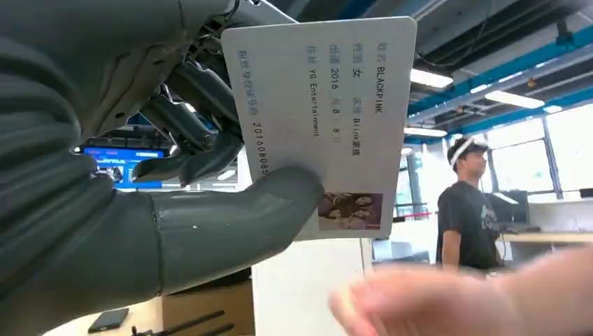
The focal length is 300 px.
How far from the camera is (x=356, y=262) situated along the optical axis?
0.47m

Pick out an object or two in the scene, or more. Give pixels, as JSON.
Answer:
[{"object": "white card", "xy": [329, 111]}]
